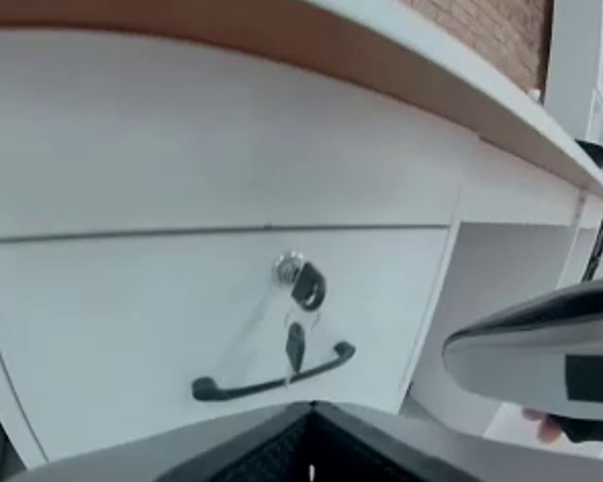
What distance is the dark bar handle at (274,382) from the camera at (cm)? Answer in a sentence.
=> The dark bar handle at (274,382) appears at a camera distance of 18.2 cm.
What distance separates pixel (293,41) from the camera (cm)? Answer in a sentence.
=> Looking through the camera, pixel (293,41) is about 10.6 cm away.
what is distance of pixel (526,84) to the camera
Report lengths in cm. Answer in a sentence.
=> In this image, the depth of pixel (526,84) is roughly 122.0 cm.
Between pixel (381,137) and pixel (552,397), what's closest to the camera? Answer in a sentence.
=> Weighing pixel (381,137) against pixel (552,397) for camera distance, the nearer is pixel (552,397).
